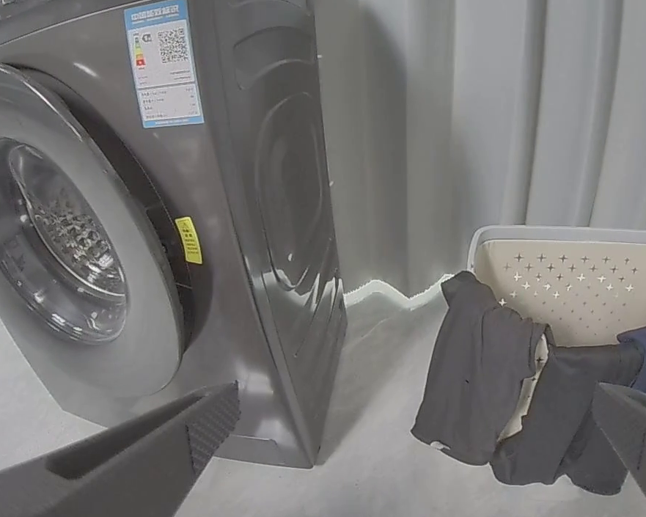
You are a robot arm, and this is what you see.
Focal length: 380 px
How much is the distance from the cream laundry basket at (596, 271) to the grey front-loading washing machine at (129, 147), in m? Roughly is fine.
Approximately 0.72m.
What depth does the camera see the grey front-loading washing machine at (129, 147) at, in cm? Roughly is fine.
Approximately 36cm.
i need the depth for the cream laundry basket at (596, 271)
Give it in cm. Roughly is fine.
Approximately 57cm.
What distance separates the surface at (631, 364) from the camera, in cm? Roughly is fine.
Approximately 36cm.
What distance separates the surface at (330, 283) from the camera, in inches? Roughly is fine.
Approximately 30in.
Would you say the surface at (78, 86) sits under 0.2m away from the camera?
Nope.
